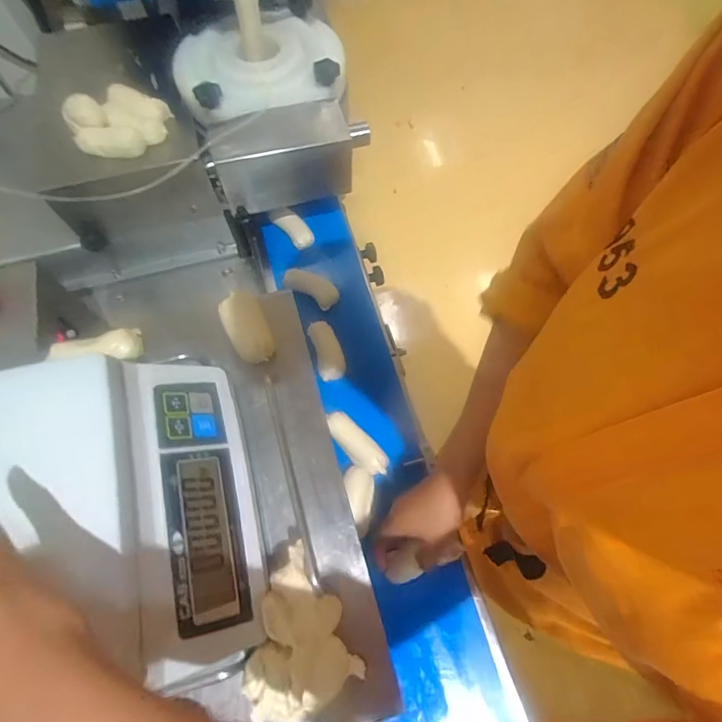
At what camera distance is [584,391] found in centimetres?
22.6

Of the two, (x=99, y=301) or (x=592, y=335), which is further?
(x=99, y=301)

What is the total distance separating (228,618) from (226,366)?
24.5 cm

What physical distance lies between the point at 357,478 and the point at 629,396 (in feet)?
1.379

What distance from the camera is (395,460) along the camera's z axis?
1.945 ft

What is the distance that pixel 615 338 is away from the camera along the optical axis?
0.703ft

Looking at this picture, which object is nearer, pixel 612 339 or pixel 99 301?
pixel 612 339

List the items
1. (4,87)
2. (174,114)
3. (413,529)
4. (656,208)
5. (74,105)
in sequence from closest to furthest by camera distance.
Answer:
(656,208) → (413,529) → (74,105) → (174,114) → (4,87)

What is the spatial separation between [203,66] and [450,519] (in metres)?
0.731

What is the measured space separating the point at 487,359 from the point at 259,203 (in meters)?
0.445

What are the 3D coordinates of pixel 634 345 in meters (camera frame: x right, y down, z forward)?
(0.132, -0.007, 0.203)

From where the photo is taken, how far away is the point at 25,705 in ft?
0.566

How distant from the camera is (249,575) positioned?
346 millimetres

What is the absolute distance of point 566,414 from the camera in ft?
0.768

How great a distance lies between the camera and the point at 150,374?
1.194 ft

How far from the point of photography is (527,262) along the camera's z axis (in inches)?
14.88

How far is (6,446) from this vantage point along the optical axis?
321 mm

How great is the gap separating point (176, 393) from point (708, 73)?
408mm

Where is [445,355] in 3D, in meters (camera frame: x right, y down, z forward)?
(0.334, -0.021, 1.666)

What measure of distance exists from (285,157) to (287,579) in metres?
0.538

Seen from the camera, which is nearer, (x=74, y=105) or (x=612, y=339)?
(x=612, y=339)

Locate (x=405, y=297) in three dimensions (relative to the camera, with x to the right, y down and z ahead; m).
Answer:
(0.161, -0.231, 1.546)

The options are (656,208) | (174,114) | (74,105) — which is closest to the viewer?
(656,208)
